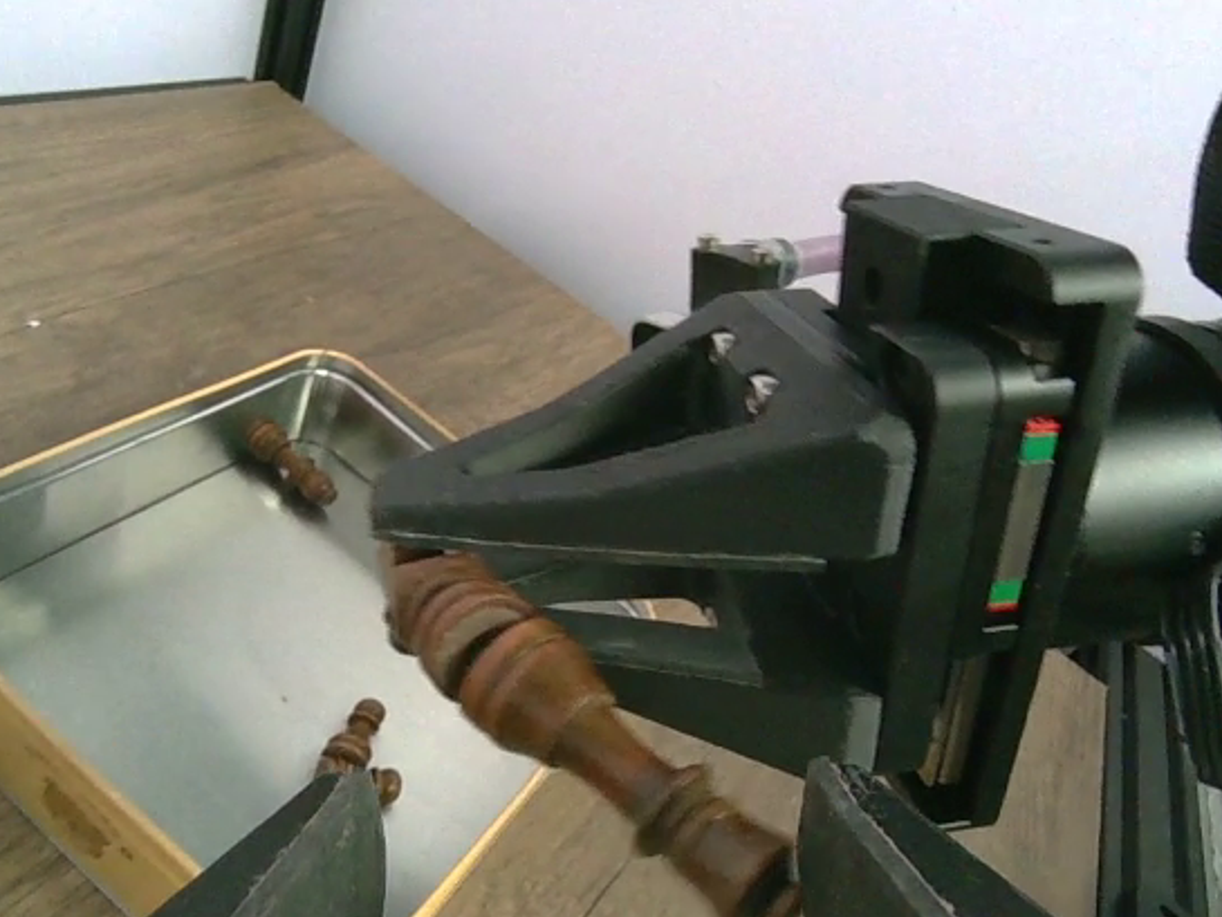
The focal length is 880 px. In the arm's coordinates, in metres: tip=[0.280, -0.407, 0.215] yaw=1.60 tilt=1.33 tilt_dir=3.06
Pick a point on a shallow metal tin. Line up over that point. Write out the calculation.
Shallow metal tin: pixel (178, 619)
Spot straight below the gripper: (593, 823)
Gap right in the image ~ -0.076 m
Gap up in the image ~ 0.162 m
Image right, in the arm's axes = (cos(yaw), sin(yaw)) = (cos(1.60), sin(1.60)) = (-0.029, 1.000)
Image up, in the arm's axes = (-sin(yaw), cos(yaw)) = (-1.000, -0.029)
Move = gap right * image right + gap up * image up = -0.076 * (-0.029, 1.000) + 0.162 * (-1.000, -0.029) = (-0.160, -0.081) m
Target = tip + move = (0.280, -0.407) + (-0.160, -0.081) = (0.120, -0.488) m
Distance to move = sqrt((-0.160)**2 + (-0.081)**2) = 0.179 m
Lined up already (within 0.02 m)? 0.179 >= 0.02, so no
